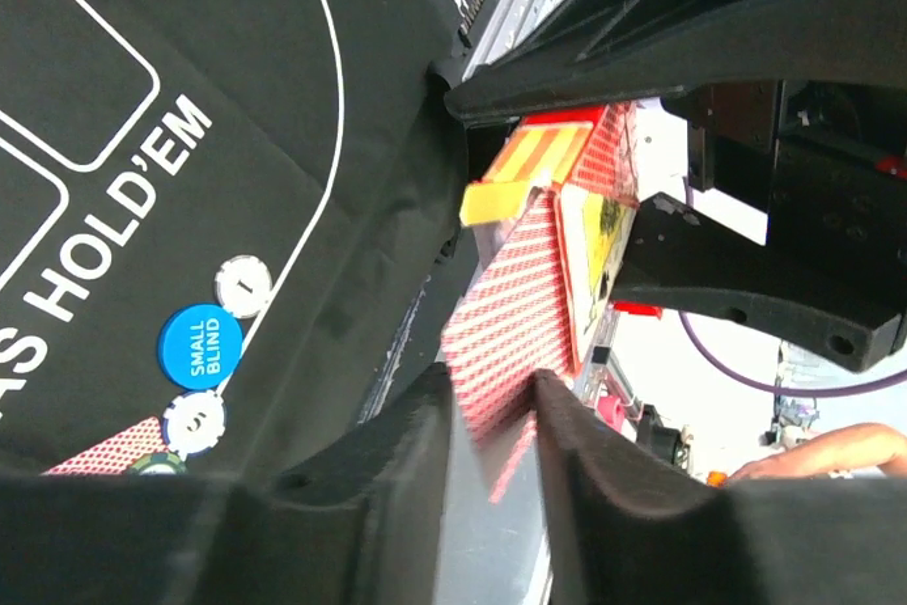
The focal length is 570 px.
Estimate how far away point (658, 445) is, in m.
1.09
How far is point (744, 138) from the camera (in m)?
0.18
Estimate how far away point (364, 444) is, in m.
0.09
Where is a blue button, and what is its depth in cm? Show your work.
Pixel: (202, 333)
Endpoints: (200, 304), (200, 389)
Span in the image = 389 - 304 = 85 px
True span: about 5.0 cm
Depth = focal length * true span / span in the image = 570 * 5.0 / 85 = 33.5 cm
